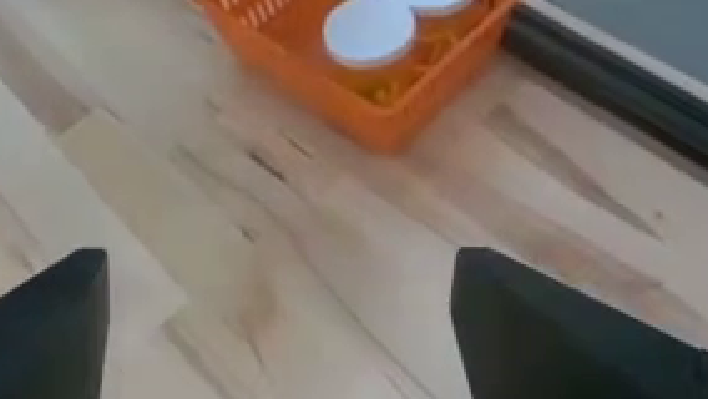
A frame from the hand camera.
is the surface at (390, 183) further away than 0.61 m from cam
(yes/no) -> no
